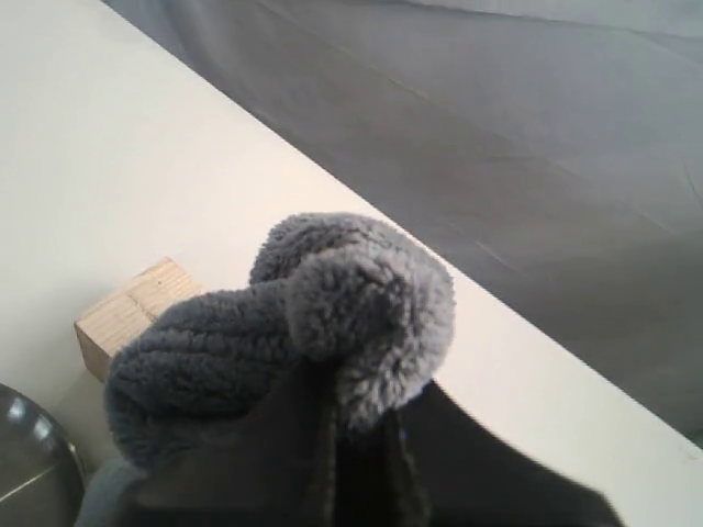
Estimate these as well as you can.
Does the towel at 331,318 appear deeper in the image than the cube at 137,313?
no
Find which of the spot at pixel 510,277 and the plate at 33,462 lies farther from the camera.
The spot at pixel 510,277.
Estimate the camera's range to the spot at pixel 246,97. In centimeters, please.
That's 130.5 centimeters.
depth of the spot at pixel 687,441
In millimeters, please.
About 554 millimeters from the camera.
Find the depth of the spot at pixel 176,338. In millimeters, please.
It's roughly 121 millimeters from the lens.
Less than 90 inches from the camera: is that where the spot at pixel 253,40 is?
yes
